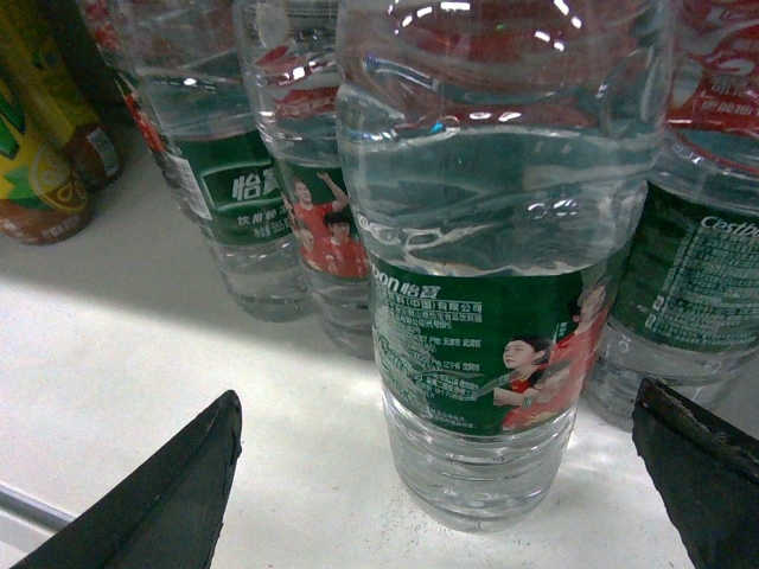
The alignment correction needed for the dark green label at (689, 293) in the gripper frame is 8.2 centimeters to the right and 0.1 centimeters up.
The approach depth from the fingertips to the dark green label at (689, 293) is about 4.8 centimeters.
